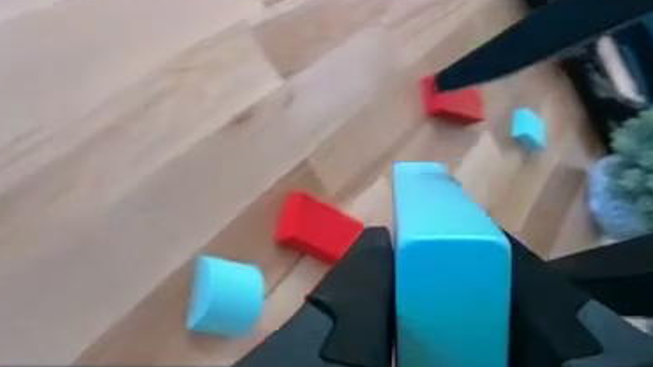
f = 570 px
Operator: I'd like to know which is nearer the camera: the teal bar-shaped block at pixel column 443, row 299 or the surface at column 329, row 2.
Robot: teal bar-shaped block at pixel column 443, row 299
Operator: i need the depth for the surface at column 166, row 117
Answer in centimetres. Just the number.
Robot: 29.7
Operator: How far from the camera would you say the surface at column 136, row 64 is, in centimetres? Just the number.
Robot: 29.2
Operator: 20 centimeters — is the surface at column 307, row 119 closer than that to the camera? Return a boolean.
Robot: False
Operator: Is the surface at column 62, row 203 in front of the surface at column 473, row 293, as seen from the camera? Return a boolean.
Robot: False
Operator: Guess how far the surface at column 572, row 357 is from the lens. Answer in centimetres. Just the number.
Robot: 6.0
